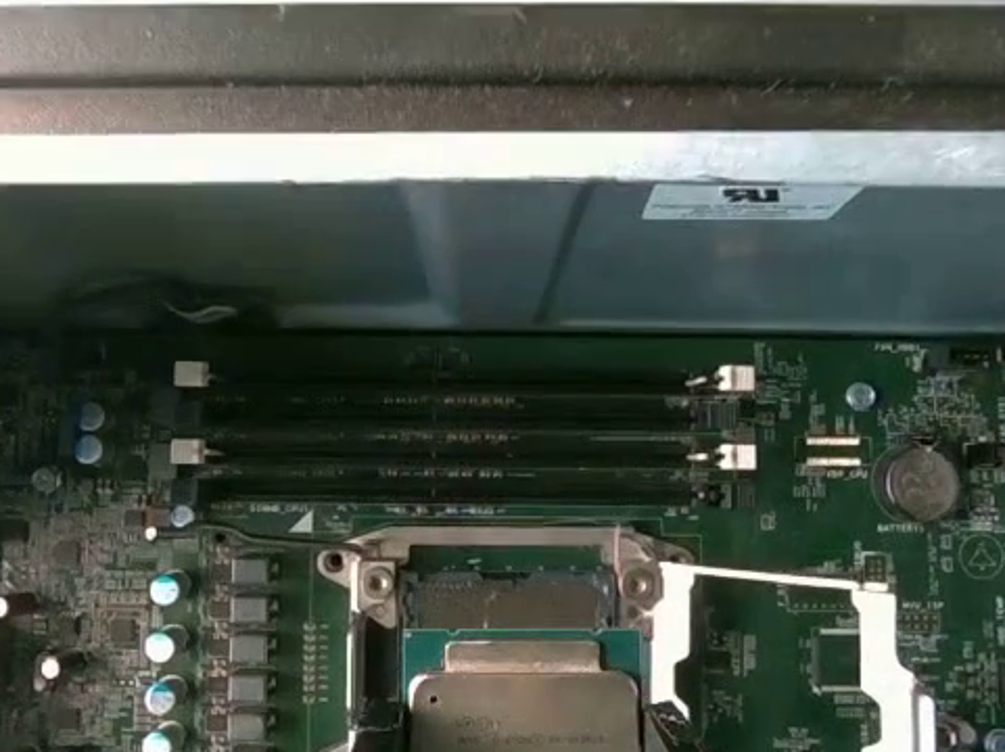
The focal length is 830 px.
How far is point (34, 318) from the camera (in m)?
0.22
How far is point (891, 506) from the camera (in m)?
0.22
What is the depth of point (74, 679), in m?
0.23
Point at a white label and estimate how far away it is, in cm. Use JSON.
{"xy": [673, 201], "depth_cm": 12.6}
